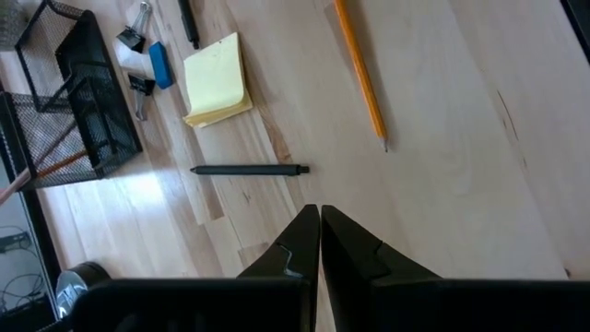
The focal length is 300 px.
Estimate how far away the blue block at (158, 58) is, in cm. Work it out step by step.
Actual size ≈ 5.3 cm
Edge pixels: (155, 42), (166, 88)
Apparent size = √((166 − 155)² + (88 − 42)²) = 47 px
Distance = focal length × actual size / apparent size = 300 × 5.3 / 47 = 33.8 cm
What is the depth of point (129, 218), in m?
0.408
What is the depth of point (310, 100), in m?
0.263
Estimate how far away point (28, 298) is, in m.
2.401
